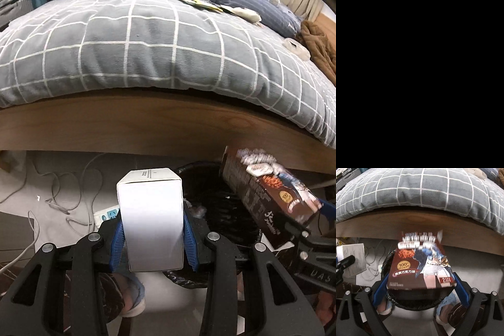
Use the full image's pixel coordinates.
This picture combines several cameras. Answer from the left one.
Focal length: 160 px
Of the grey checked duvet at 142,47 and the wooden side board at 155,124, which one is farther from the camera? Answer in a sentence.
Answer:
When the wooden side board at 155,124 and the grey checked duvet at 142,47 are compared by camera distance, the farther is the wooden side board.
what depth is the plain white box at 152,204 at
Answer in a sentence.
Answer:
The z-distance from the camera to the plain white box at 152,204 is 9.2 cm.
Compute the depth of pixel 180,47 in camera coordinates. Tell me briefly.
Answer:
The depth of pixel 180,47 is 11.9 cm.
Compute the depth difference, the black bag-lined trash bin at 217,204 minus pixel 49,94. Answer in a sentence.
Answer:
How much farther the black bag-lined trash bin at 217,204 is than pixel 49,94 from the camera: 31.9 cm.
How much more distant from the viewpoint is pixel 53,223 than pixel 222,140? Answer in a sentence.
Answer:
The difference in camera distance, pixel 53,223 minus pixel 222,140, is 17.3 cm.
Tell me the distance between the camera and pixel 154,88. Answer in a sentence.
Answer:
Relative to the camera, pixel 154,88 sits at a depth of 18.5 cm.
